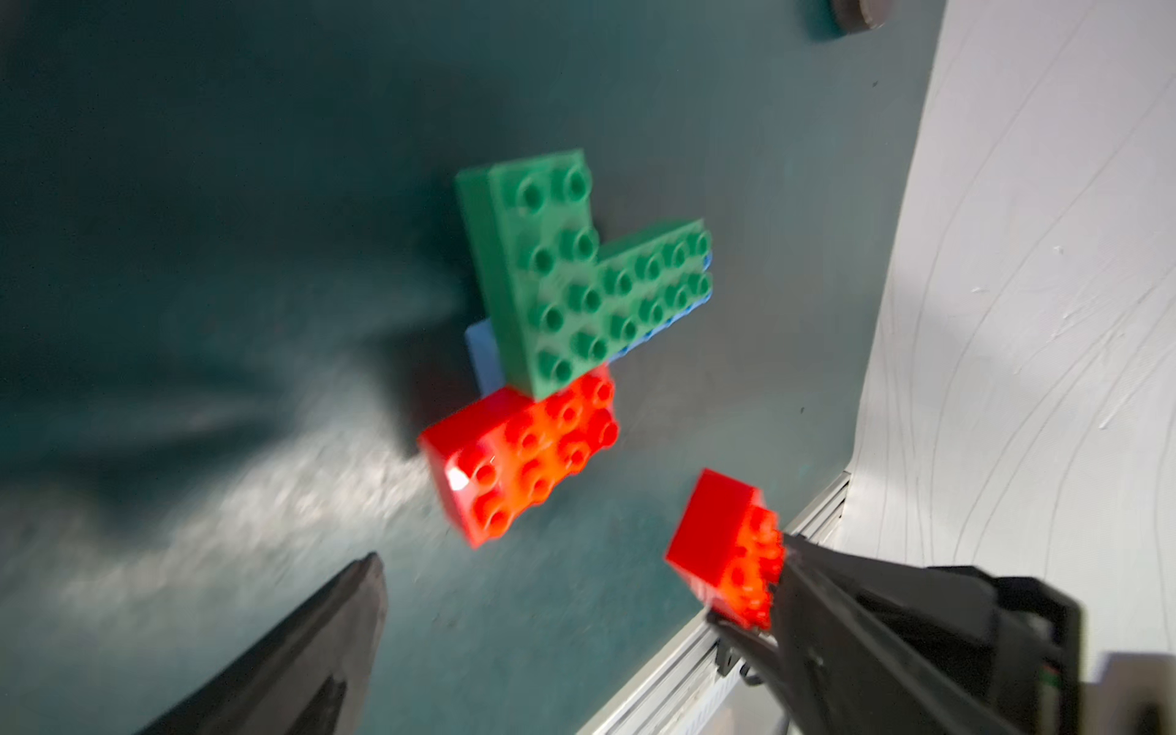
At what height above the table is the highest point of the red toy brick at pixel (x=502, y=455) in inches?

It reaches 1.6 inches.

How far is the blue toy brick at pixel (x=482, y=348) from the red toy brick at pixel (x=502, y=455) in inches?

Straight line: 1.6 inches.

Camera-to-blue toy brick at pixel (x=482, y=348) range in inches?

It's about 5.7 inches away.

